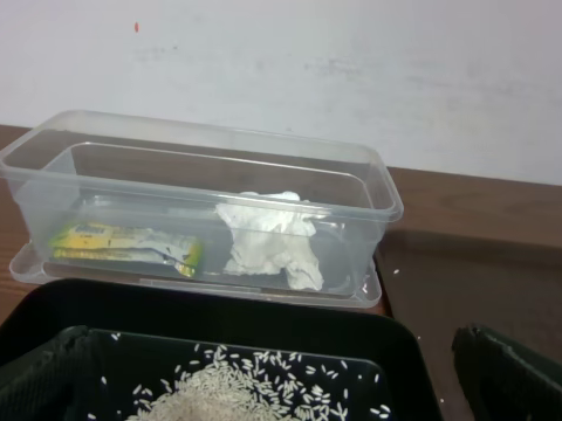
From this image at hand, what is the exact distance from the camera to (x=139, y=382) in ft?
0.83

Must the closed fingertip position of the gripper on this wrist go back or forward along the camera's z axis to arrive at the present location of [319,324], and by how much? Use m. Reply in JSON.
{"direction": "forward", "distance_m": 0.187}

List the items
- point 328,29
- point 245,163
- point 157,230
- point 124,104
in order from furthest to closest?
point 124,104, point 328,29, point 245,163, point 157,230

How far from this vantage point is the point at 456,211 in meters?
0.52

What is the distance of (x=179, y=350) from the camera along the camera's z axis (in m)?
0.28

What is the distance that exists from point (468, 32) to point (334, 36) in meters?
0.18

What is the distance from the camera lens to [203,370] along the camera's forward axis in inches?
10.47

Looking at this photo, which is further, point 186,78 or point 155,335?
point 186,78

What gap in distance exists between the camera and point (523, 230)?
1.632 feet

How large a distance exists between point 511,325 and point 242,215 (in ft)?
0.85

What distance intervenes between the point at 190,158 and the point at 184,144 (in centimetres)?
1.6

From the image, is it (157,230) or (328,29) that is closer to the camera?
(157,230)

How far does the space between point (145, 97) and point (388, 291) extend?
43.8 cm

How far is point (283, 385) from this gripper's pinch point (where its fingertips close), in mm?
191

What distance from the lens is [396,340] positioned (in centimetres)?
27.6

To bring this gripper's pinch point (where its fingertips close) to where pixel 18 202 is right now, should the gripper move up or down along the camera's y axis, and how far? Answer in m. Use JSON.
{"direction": "up", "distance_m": 0.040}

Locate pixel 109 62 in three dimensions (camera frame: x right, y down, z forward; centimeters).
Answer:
(-24.4, -21.1, 53.5)

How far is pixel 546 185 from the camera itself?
0.64 metres

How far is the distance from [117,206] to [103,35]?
13.52 inches

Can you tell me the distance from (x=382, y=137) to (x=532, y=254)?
0.865 feet

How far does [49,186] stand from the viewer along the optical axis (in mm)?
281

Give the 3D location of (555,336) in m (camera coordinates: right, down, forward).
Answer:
(0.244, 0.112, 0.338)

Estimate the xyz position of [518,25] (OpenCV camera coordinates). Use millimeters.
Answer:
(322, -253, 517)

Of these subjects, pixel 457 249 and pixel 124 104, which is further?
pixel 124 104

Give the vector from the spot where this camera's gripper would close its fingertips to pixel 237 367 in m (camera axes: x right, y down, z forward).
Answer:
(-0.029, 0.079, 0.176)

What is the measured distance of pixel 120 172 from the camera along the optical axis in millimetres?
411

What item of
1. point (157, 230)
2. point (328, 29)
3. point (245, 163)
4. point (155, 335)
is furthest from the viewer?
point (328, 29)
